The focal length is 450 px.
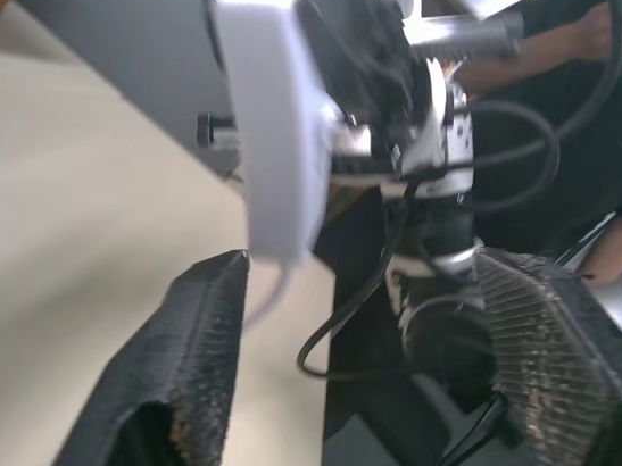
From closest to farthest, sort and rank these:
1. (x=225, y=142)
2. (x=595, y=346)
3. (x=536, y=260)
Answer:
(x=595, y=346) → (x=536, y=260) → (x=225, y=142)

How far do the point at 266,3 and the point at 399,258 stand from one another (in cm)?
23.5

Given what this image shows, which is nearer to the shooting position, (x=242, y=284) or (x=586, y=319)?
(x=586, y=319)

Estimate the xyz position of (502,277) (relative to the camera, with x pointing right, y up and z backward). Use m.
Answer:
(0.037, -0.009, -0.085)

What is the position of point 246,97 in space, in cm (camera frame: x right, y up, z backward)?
(-1.2, 2.5, -8.2)

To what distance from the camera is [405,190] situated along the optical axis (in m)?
0.259

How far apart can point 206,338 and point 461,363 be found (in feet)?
0.848

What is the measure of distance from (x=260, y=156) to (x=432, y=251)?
0.706 ft

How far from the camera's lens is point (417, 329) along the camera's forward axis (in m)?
0.297

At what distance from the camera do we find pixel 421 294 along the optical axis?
0.963 ft

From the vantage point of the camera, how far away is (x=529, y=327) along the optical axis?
75 mm

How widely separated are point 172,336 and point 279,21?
2.17 inches

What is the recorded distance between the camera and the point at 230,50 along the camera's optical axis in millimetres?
78

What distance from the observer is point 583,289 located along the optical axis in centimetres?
7.3

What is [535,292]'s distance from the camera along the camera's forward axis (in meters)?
0.074

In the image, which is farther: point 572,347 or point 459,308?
point 459,308

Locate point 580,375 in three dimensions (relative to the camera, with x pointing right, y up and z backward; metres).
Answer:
(0.039, -0.021, -0.063)

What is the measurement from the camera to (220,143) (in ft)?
0.597

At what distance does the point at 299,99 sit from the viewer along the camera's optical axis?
0.270ft

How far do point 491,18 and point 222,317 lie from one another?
0.134m

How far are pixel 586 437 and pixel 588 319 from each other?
1.7cm

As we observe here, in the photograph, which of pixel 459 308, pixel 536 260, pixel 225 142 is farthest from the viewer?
pixel 459 308
